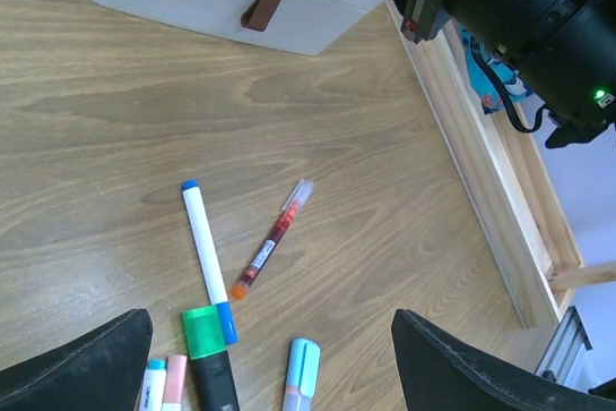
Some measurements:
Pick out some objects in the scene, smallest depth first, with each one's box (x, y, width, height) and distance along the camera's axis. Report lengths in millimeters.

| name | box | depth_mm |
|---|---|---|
| white marker pink cap | [163, 354, 25, 50] | 283 |
| black marker green cap | [183, 306, 43, 54] | 296 |
| orange red pen | [231, 179, 83, 121] | 403 |

